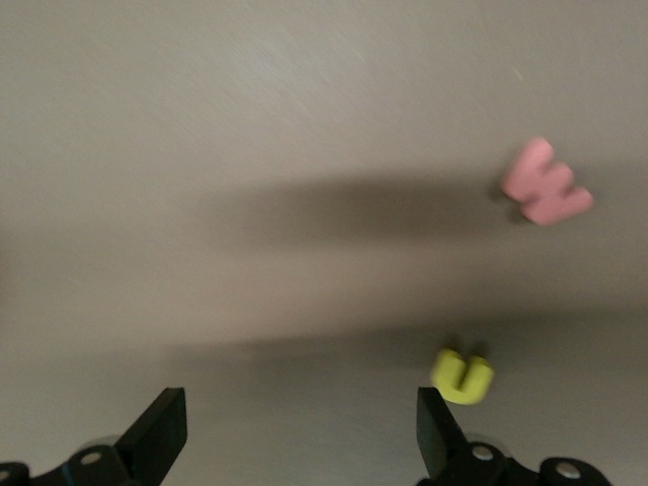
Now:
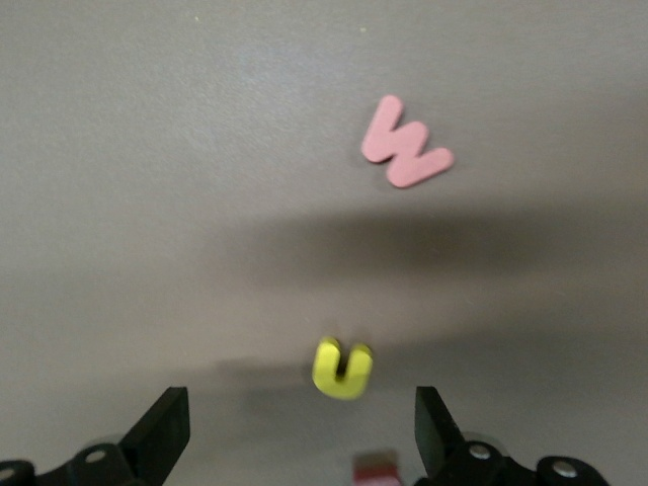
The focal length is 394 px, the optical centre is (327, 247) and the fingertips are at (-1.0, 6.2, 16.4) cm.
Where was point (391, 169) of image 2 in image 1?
[532, 208]
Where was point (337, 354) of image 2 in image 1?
[460, 366]
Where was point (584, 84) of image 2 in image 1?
out of view
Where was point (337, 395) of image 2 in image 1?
[454, 399]
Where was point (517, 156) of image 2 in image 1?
out of view
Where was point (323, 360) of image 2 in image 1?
[444, 370]
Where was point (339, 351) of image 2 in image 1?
[462, 364]
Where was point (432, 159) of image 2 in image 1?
[574, 201]
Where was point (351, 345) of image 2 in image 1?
[470, 358]
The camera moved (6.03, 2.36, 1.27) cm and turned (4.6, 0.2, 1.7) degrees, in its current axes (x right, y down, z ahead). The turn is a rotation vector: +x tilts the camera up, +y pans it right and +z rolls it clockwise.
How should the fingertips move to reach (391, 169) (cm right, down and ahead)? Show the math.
In image 1: (532, 208)
Lens distortion: small
With the camera's turn undone = (532, 208) rotated by (-4.6, -0.2, -1.7) degrees = (528, 234)
Disparity in x = 528 - 391 = 137 px
Pixels from centre = 528 - 327 = 201 px
Depth = (focal length * move right - pixels from centre * move ahead) / disparity = (394 * 6.03 - 201 * 1.27) / 137 = (2375.82 - 255.27) / 137 = 2120.55 / 137 = 15.5 cm
Right of the camera = (x - centre x) * depth / focal length = (391 - 327) * 15.5 / 394 = 2.5 cm
Down from the camera = (y - centre y) * depth / focal length = (169 - 247) * 15.5 / 394 = -3.1 cm
Offset = (right, down, depth) - fingertips = (2.5, -3.1, 15.5) - (-1.0, 6.2, 16.4) = (3.5, -9.3, -0.9) cm
Would closing now pinch that exact spot? no
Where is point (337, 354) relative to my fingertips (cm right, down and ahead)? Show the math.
In image 1: (460, 366)
Lens distortion: small
With the camera's turn undone = (460, 366) rotated by (-4.6, -0.2, -1.7) degrees = (466, 397)
Disparity in x = 466 - 337 = 129 px
Pixels from centre = 466 - 327 = 139 px
Depth = (focal length * move right - pixels from centre * move ahead) / disparity = (394 * 6.03 - 139 * 1.27) / 129 = (2375.82 - 176.53) / 129 = 2199.29 / 129 = 17.0 cm
Right of the camera = (x - centre x) * depth / focal length = (337 - 327) * 17.0 / 394 = 0.4 cm
Down from the camera = (y - centre y) * depth / focal length = (354 - 247) * 17.0 / 394 = 4.6 cm
Offset = (right, down, depth) - fingertips = (0.4, 4.6, 17.0) - (-1.0, 6.2, 16.4) = (1.4, -1.6, 0.6) cm
Would closing now pinch that exact spot? maybe
